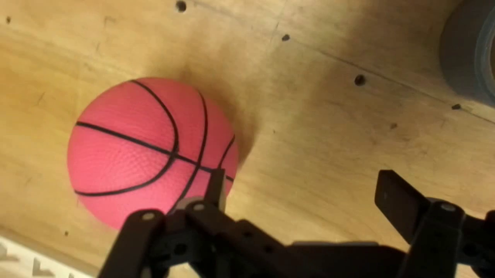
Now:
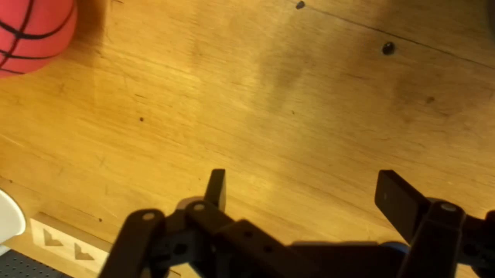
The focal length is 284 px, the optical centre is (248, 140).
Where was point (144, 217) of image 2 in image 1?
on the gripper
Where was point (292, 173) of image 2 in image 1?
[271, 188]
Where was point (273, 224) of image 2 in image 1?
hidden
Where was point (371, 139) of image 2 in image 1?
[343, 158]
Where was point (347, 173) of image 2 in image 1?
[321, 190]
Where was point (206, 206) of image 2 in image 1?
on the gripper
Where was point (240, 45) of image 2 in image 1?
[229, 67]
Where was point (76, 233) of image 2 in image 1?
[38, 247]
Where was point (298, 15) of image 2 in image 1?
[283, 46]
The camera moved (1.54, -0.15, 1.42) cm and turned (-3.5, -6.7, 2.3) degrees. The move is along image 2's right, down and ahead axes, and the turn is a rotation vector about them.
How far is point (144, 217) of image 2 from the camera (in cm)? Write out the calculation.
Same point in image 1: it moves with the camera, so can't triangulate
Depth by eye ≈ 10.6 cm
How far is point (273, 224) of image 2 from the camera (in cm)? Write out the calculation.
Same point in image 1: hidden, so can't triangulate
Depth by eye ≈ 29.9 cm
